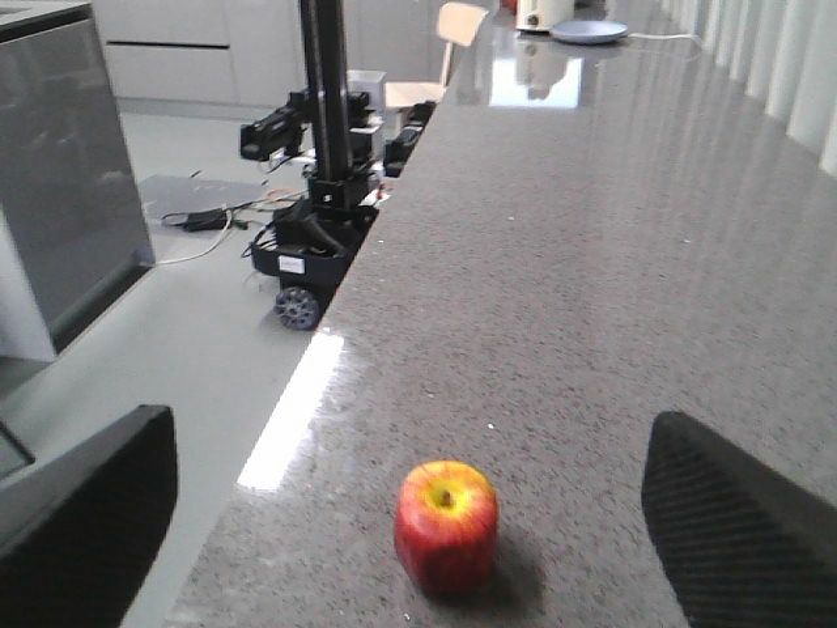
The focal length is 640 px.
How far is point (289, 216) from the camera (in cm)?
217.7
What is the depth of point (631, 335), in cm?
64.2
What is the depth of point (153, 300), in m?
2.30
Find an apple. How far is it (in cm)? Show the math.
Pixel: (446, 513)
Edges: (394, 523), (496, 531)
Size in the image = sqrt((496 - 394)^2 + (531 - 523)^2) = 102 px
Real size: about 6.0 cm
Depth = focal length * real size / size in the image = 640 * 6.0 / 102 = 37.6 cm
